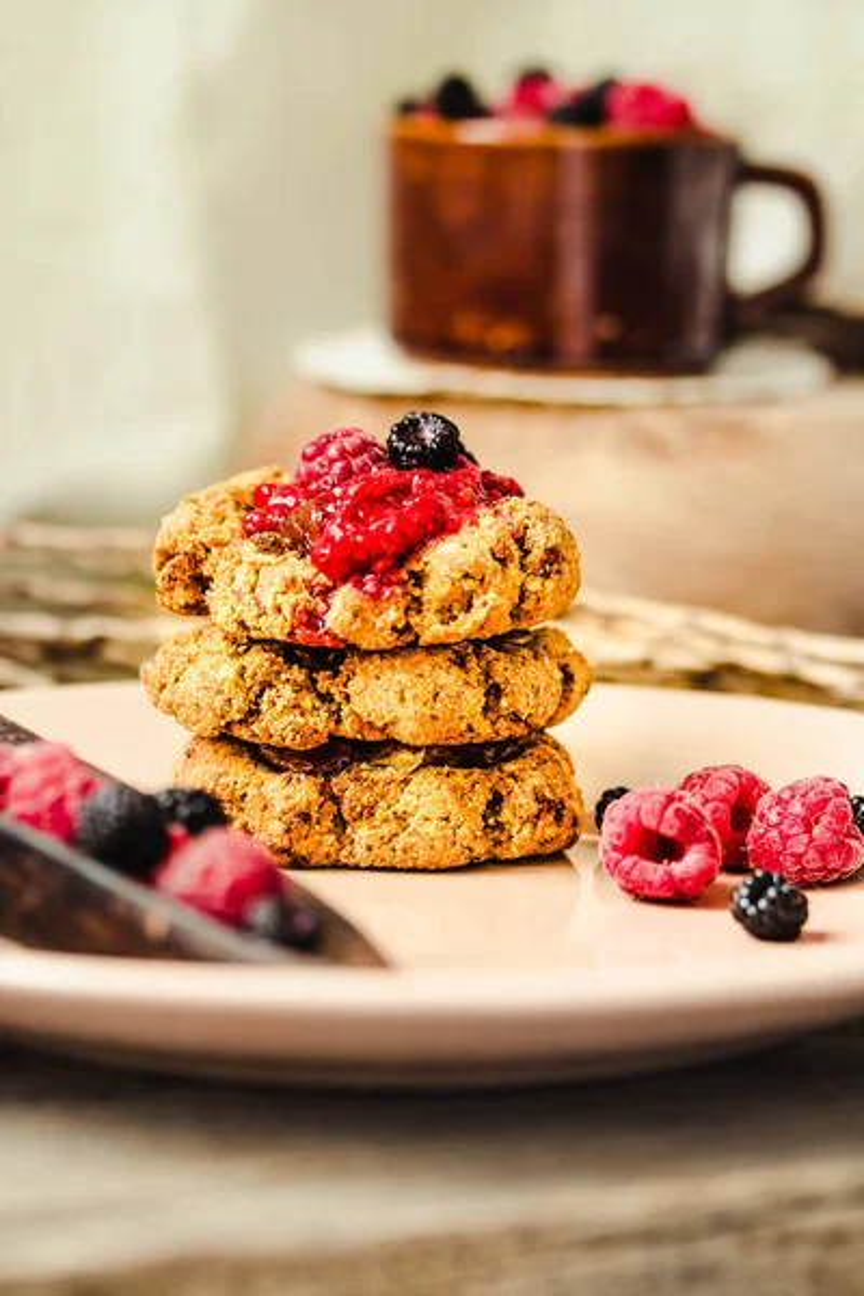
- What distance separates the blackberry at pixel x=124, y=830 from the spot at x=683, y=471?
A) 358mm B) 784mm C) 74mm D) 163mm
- A) 358mm
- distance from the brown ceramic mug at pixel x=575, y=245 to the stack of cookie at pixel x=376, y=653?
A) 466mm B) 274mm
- B) 274mm
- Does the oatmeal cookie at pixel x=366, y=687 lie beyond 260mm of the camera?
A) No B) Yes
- B) Yes
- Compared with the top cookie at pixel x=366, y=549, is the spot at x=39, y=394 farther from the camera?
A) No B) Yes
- B) Yes
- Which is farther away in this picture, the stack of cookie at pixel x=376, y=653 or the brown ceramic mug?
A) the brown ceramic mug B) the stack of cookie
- A) the brown ceramic mug
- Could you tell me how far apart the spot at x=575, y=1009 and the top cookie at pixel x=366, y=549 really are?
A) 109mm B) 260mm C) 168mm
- A) 109mm
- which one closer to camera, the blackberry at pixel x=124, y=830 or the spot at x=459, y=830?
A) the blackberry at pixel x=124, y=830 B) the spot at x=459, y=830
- A) the blackberry at pixel x=124, y=830
